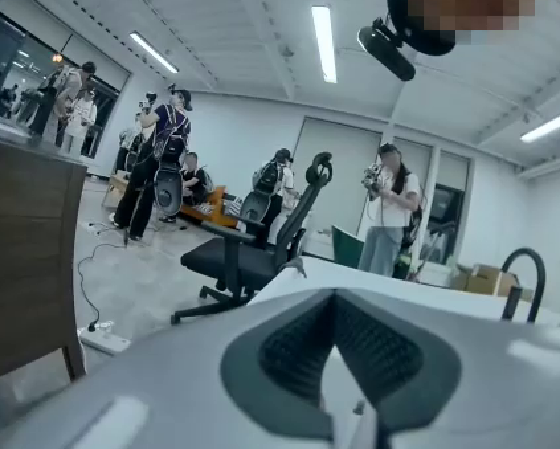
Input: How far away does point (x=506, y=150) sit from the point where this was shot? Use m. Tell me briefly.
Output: Approximately 1.90 m.
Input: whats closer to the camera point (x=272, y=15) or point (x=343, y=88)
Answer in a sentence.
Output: That's point (x=272, y=15).
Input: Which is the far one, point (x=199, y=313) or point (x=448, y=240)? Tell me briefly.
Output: Probably point (x=448, y=240).
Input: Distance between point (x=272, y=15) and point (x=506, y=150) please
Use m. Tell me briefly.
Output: Roughly 4.33 m in a straight line.
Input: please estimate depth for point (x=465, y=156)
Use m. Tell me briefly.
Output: Roughly 2.44 m from the viewpoint.
